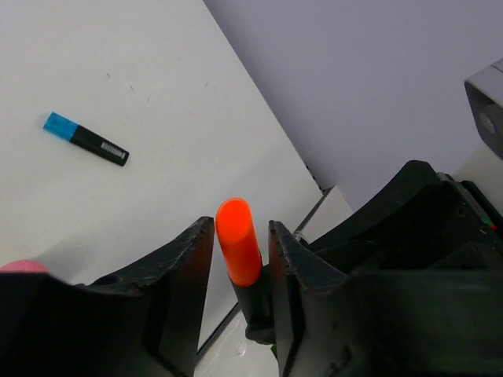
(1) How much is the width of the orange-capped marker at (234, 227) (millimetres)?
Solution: Roughly 16 mm.
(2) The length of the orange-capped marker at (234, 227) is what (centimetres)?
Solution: It's 4.3 cm long.
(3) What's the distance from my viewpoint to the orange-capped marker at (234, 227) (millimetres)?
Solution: Close to 130 mm.
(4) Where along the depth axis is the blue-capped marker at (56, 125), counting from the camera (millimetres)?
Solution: Approximately 382 mm.
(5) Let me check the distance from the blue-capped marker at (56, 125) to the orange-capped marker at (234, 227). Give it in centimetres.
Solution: My estimate is 35.8 cm.
